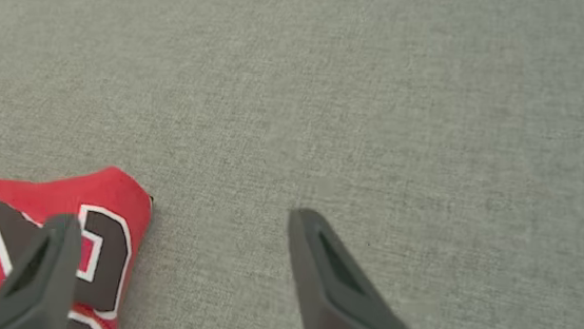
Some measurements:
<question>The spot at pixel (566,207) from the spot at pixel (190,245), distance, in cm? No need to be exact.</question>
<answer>about 13 centimetres</answer>
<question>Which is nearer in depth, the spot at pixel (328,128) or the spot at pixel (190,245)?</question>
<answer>the spot at pixel (190,245)</answer>
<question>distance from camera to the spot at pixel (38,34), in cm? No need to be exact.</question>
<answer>about 31 centimetres</answer>
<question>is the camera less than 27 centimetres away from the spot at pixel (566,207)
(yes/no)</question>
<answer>yes</answer>
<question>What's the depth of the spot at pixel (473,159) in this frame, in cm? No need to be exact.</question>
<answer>about 22 centimetres</answer>
